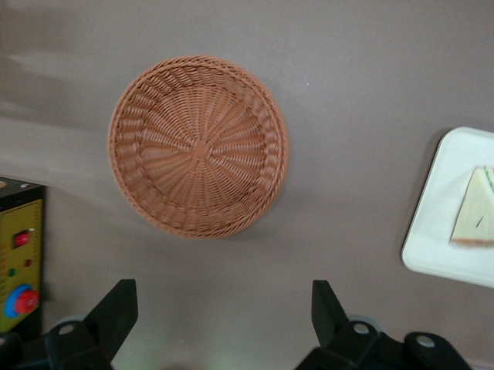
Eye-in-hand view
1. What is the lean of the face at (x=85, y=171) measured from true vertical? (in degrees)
90 deg
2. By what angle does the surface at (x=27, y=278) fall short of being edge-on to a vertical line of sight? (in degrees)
0 deg
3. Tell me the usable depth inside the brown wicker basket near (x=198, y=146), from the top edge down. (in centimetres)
4 cm
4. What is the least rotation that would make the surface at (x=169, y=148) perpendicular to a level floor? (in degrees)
89 deg
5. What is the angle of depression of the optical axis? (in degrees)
78 deg
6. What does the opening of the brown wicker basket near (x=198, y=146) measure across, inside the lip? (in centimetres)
27 cm
